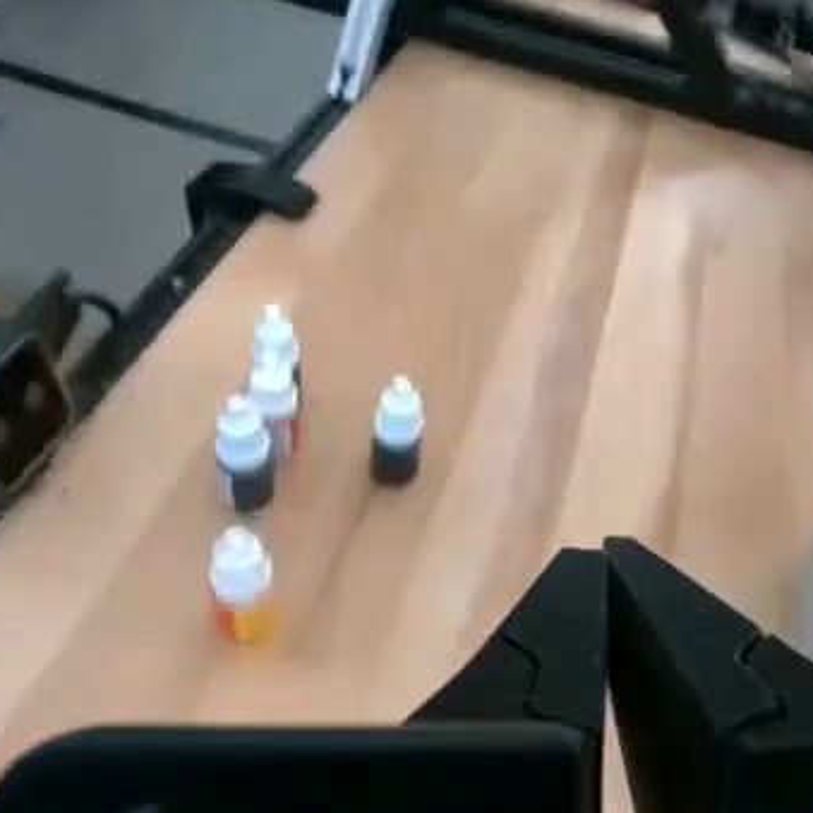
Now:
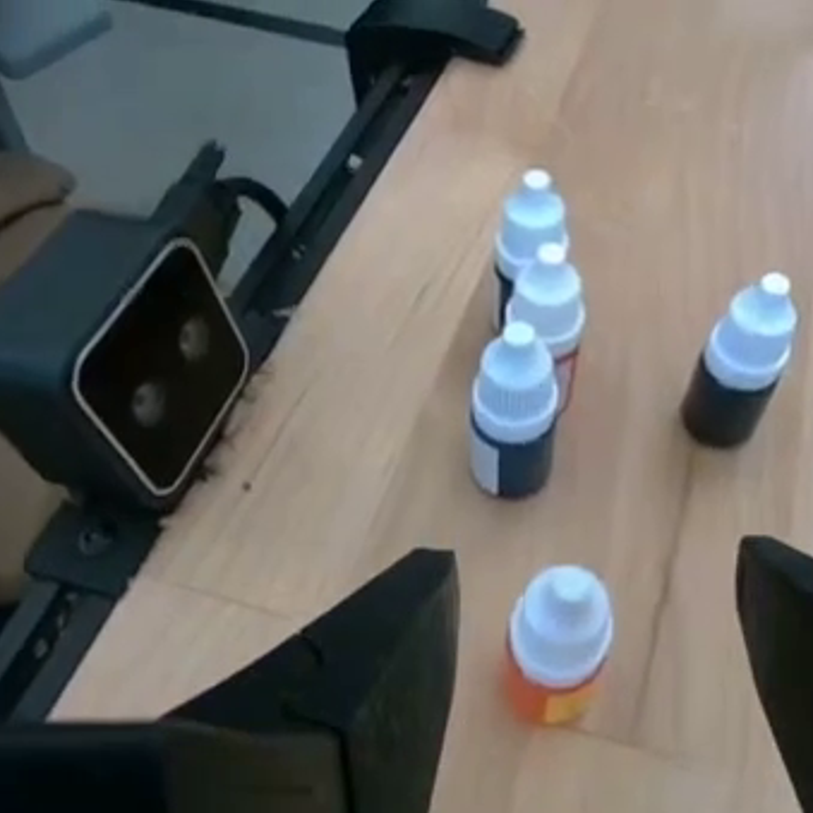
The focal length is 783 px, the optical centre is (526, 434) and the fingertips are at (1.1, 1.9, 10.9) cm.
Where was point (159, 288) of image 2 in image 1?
[14, 361]
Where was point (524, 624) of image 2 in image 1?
[214, 564]
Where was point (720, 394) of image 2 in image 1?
[381, 451]
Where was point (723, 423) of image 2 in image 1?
[385, 470]
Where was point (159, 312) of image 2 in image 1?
[11, 377]
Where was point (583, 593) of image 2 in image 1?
[246, 545]
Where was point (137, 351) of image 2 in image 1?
out of view
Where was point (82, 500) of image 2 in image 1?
out of view
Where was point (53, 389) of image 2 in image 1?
out of view
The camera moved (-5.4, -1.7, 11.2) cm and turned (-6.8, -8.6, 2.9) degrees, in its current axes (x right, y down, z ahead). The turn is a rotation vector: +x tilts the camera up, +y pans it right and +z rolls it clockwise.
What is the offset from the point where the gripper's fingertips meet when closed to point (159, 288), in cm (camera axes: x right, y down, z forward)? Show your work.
Same point in image 1: (14, 361)
Lens distortion: small, but there's too little parallax to triangulate reliably
Depth by eye ≈ 15.3 cm
Right of the camera = (x - centre x) × depth / focal length = (159 - 526) × 15.3 / 783 = -7.2 cm
Down from the camera = (y - centre y) × depth / focal length = (288 - 434) × 15.3 / 783 = -2.9 cm
From the fingertips = (right, down, depth) - fingertips = (-7.2, -2.9, 15.3) - (1.1, 1.9, 10.9) = (-8.3, -4.8, 4.4) cm
If I closed now, would that point be between the fingertips? no
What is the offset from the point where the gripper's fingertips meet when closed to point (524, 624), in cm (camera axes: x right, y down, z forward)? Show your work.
Same point in image 1: (214, 564)
Lens distortion: small
Corrected for the turn = (214, 564) rotated by (6.8, 8.6, -2.9) degrees = (351, 478)
Disparity in x = 351 - 524 = -173 px
Pixels from centre = 351 - 526 = -175 px
Depth = (focal length × move right - pixels from centre × move ahead) / disparity = (783 × (-5.4) - (-175) × 11.2) / (-173) = (-4228.2 - (-1960)) / (-173) = -2268.2 / (-173) = 13.1 cm
Right of the camera = (x - centre x) × depth / focal length = (524 - 526) × 13.1 / 783 = 0.0 cm
Down from the camera = (y - centre y) × depth / focal length = (624 - 434) × 13.1 / 783 = 3.2 cm
From the fingertips = (right, down, depth) - fingertips = (0.0, 3.2, 13.1) - (1.1, 1.9, 10.9) = (-1.1, 1.3, 2.2) cm
If I closed now, would that point be between the fingertips? no
